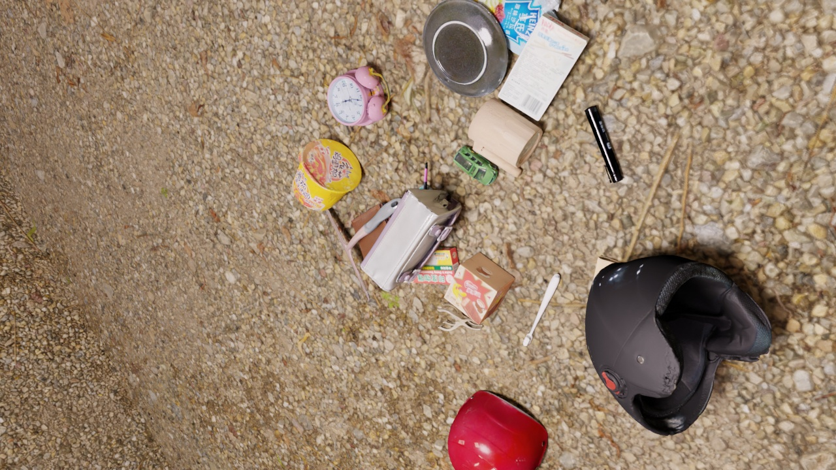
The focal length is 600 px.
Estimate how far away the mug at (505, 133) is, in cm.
106.9
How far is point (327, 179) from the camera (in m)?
1.270
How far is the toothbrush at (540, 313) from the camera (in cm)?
116.6
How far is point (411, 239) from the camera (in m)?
1.141
